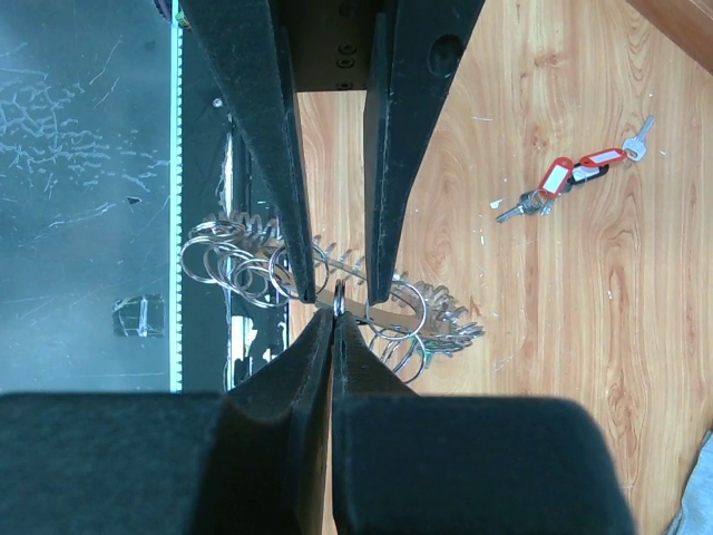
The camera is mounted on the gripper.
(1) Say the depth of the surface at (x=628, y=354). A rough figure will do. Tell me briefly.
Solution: The camera is 0.47 metres from the surface at (x=628, y=354).
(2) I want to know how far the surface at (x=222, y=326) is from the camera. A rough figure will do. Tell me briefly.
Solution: 0.48 metres, roughly.
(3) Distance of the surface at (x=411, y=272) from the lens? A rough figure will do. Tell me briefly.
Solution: The surface at (x=411, y=272) sits about 0.47 metres away.
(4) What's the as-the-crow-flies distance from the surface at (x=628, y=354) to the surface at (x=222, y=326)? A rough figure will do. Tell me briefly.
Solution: Close to 0.45 metres.
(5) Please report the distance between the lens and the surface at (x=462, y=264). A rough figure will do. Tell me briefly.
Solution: Its depth is about 0.47 metres.
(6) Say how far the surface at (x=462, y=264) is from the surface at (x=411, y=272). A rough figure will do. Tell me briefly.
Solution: roughly 0.06 metres
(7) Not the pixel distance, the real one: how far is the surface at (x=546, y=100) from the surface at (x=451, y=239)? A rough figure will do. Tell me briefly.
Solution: 0.18 metres or so.
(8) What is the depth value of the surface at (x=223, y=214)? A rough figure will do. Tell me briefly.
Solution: The surface at (x=223, y=214) sits about 0.47 metres away.
